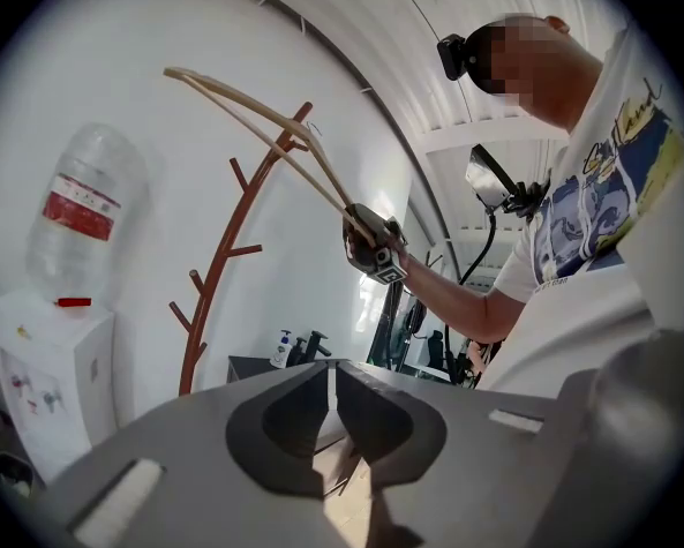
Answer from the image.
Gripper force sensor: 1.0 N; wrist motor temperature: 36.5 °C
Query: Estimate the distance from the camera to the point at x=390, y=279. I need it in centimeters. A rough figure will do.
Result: 38
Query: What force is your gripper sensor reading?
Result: My gripper force sensor reads 1.0 N.
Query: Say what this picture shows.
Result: A person wearing a head-mounted device holds a hanger in a gripper near a wooden-looking coat rack, with a water dispenser off to the left.
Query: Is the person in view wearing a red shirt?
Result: No, the person's shirt is white with a colourful print.
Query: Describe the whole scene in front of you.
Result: A person in a white T-shirt with a colourful print stands on the right, wearing a head-mounted device and holding up a gripper with a light-coloured hanger. A reddish-brown coat rack with short pegs stands against a white wall, with a water dispenser and its large clear bottle on the left. Some bottles sit on a dark surface in the background, and dark gripper jaws show at the bottom.
